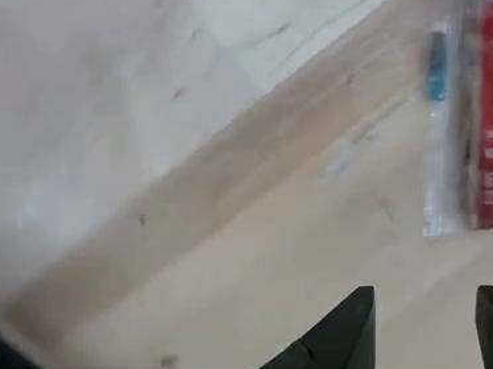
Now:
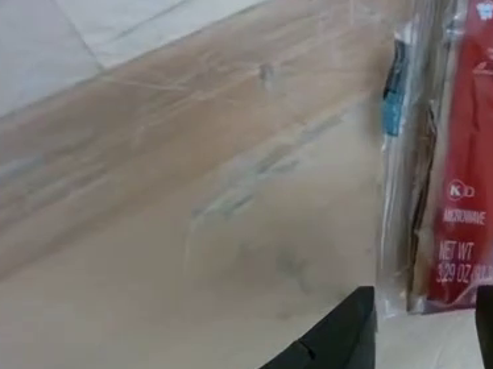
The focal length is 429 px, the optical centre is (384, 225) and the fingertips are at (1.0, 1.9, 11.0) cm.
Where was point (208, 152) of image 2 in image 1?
[322, 135]
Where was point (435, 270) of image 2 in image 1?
[483, 196]
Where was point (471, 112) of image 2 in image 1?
out of view
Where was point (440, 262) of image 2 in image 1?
[487, 189]
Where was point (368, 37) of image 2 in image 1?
[417, 37]
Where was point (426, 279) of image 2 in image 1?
[476, 203]
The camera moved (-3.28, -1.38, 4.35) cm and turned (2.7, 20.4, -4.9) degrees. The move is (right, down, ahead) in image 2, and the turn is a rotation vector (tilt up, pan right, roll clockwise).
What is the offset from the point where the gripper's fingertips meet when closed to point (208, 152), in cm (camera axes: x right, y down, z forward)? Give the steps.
Match in image 1: (322, 135)
Lens distortion: small
With the camera's turn undone = (322, 135) rotated by (-2.7, -20.4, 4.9) degrees = (160, 134)
Shift in x = 160 − 208 = -48 px
Pixels from centre = 160 − 384 = -224 px
Depth = (focal length × move right − pixels from centre × move ahead) ÷ shift = (429 × (-3.28) − (-224) × 4.35) ÷ (-48) = (-1407.12 − (-974.4)) ÷ (-48) = -432.72 ÷ (-48) = 9.0 cm
Right of the camera = (x − centre x) × depth ÷ focal length = (208 − 384) × 9.0 ÷ 429 = -3.7 cm
Down from the camera = (y − centre y) × depth ÷ focal length = (152 − 225) × 9.0 ÷ 429 = -1.5 cm
Offset = (right, down, depth) − fingertips = (-3.7, -1.5, 9.0) − (1.0, 1.9, 11.0) = (-4.7, -3.4, -2.0) cm
Between the fingers? no
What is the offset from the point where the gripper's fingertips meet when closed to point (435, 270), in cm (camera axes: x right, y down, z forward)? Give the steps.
Match in image 1: (483, 196)
Lens distortion: small
With the camera's turn undone = (483, 196) rotated by (-2.7, -20.4, 4.9) degrees = (330, 219)
Shift in x = 330 − 435 = -105 px
Pixels from centre = 330 − 384 = -54 px
Depth = (focal length × move right − pixels from centre × move ahead) ÷ shift = (429 × (-3.28) − (-54) × 4.35) ÷ (-105) = (-1407.12 − (-234.9)) ÷ (-105) = -1172.22 ÷ (-105) = 11.2 cm
Right of the camera = (x − centre x) × depth ÷ focal length = (435 − 384) × 11.2 ÷ 429 = 1.3 cm
Down from the camera = (y − centre y) × depth ÷ focal length = (270 − 225) × 11.2 ÷ 429 = 1.2 cm
Offset = (right, down, depth) − fingertips = (1.3, 1.2, 11.2) − (1.0, 1.9, 11.0) = (0.3, -0.7, 0.2) cm
Between the fingers? yes
